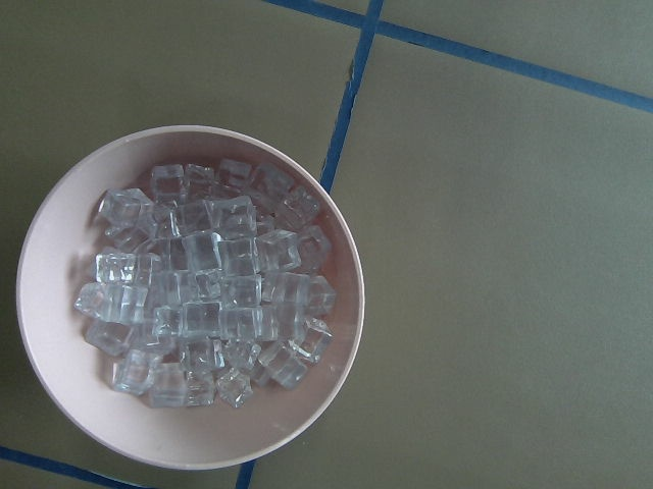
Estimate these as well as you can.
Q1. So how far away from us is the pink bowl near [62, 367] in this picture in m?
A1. 0.291

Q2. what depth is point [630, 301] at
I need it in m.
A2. 0.371

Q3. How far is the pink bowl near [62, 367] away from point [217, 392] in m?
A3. 0.100

